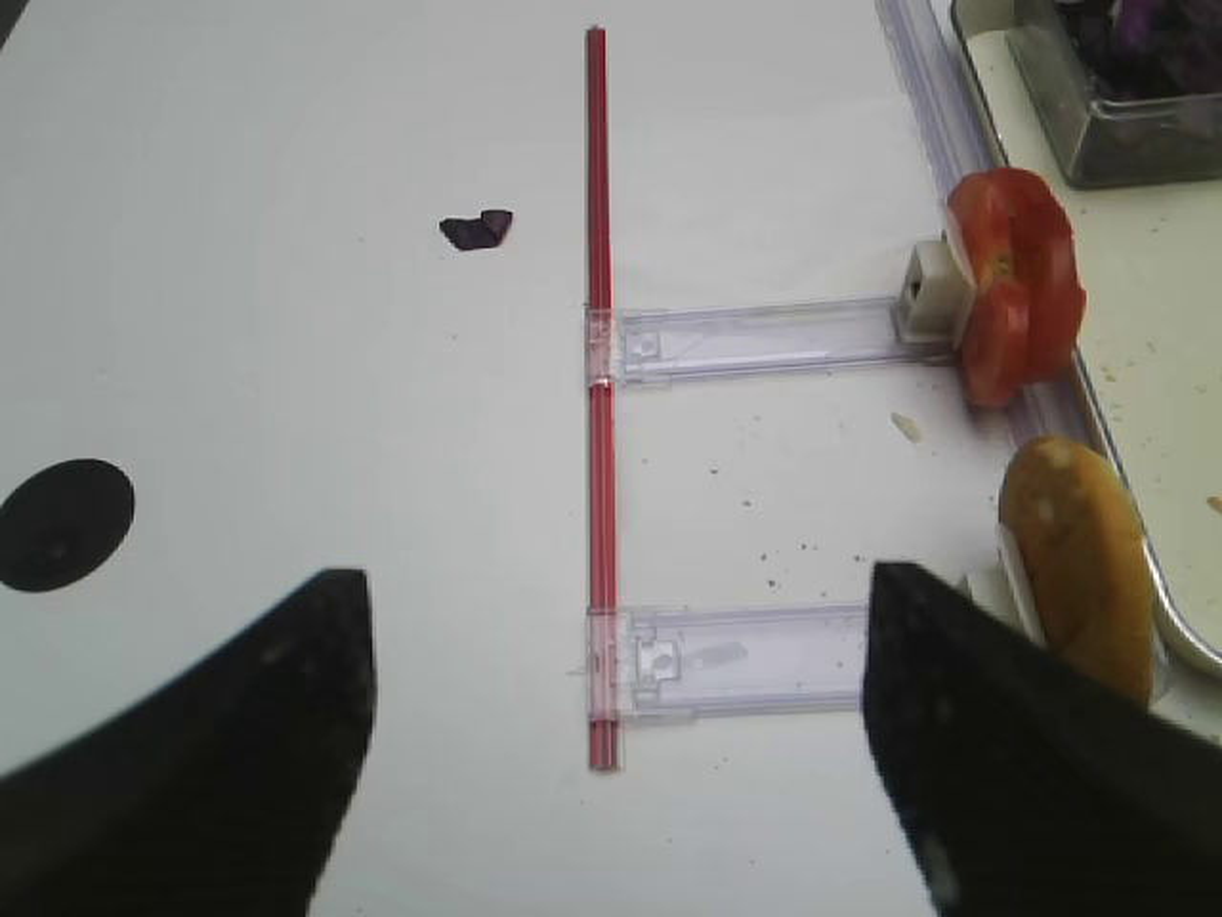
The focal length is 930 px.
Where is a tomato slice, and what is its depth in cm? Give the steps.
Pixel: (995, 339)
Edges: (994, 283), (994, 405)
Span in pixels = 405 - 283 = 122 px
True span ~ 4.5 cm
Depth = focal length * true span / span in pixels = 930 * 4.5 / 122 = 34.3 cm
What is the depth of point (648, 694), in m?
0.326
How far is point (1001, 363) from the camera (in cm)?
33.6
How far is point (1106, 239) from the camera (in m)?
0.414
